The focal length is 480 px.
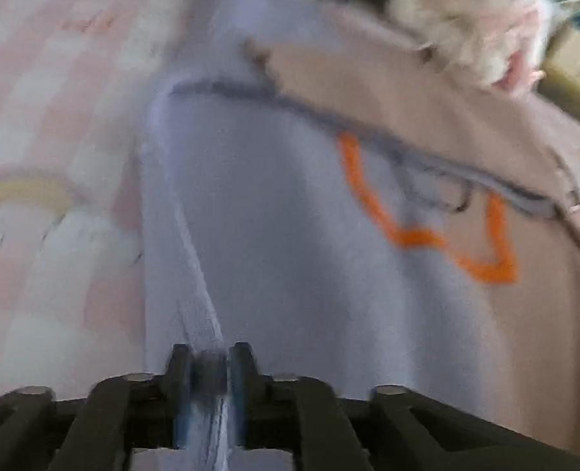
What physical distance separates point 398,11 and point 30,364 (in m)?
0.50

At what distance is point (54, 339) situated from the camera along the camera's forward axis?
16.8cm

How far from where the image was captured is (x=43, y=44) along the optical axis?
0.27 meters

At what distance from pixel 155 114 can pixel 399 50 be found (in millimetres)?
296

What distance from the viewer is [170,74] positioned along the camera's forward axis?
27.7 cm

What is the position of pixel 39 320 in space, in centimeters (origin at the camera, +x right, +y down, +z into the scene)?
(-9.7, 3.4, 17.0)

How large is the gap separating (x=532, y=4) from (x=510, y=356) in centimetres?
41.6

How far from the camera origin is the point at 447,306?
243 mm

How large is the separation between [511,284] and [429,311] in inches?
3.66

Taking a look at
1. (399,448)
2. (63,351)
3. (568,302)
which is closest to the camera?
(399,448)

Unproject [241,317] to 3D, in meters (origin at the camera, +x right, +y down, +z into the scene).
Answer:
(-0.019, 0.032, 0.190)

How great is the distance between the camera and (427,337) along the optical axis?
0.23 metres

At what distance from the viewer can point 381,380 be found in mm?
191

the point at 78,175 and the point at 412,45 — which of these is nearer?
the point at 78,175

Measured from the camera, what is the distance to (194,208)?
0.707ft

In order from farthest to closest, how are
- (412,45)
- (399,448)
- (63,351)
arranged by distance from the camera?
(412,45)
(63,351)
(399,448)

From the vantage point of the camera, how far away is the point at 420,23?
1.623ft

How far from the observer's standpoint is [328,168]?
275mm

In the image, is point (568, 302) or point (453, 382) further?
point (568, 302)

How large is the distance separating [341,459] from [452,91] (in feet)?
1.37

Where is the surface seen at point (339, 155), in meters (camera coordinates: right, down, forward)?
(0.031, -0.048, 0.290)

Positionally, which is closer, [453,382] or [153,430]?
[153,430]

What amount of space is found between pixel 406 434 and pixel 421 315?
0.16 metres
